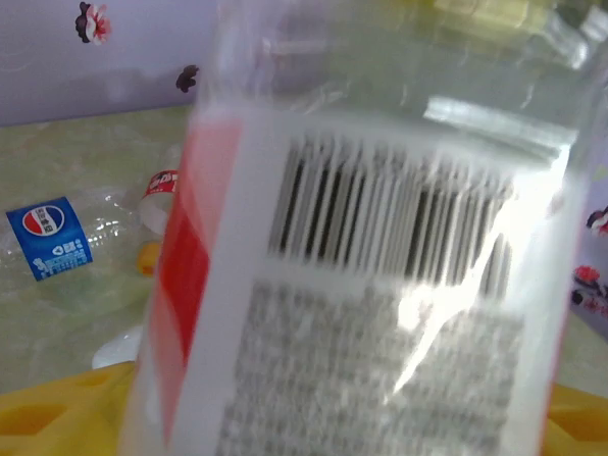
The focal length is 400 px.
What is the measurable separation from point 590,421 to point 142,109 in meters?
0.576

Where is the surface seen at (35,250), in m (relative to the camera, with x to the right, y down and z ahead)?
(-0.193, 0.016, 0.282)

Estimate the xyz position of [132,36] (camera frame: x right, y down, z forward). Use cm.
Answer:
(-20.0, -22.3, 46.2)

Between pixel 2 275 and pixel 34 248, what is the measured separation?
0.190 ft

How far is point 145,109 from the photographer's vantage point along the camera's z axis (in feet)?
1.780

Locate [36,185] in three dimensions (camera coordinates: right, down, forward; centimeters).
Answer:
(-25.7, -4.1, 37.8)

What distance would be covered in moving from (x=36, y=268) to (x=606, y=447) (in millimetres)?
332

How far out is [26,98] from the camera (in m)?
0.429

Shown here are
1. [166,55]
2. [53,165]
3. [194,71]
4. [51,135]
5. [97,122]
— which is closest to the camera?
[53,165]

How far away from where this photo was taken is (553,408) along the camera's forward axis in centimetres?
7.4

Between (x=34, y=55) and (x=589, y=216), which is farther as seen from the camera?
(x=589, y=216)

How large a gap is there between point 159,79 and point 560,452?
0.569 metres

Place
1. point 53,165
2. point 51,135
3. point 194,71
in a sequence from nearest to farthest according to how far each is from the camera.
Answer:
1. point 53,165
2. point 51,135
3. point 194,71

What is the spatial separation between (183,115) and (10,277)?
30.2cm

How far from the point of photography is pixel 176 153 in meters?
0.480

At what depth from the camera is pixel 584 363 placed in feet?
1.601

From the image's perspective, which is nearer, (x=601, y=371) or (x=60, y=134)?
(x=60, y=134)

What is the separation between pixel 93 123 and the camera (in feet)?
1.513

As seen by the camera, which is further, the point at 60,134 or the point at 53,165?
the point at 60,134

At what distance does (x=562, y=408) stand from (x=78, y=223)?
1.042 feet

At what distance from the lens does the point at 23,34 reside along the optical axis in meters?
0.388

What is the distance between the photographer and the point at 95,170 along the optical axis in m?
0.416

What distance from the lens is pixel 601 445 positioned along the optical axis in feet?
0.212
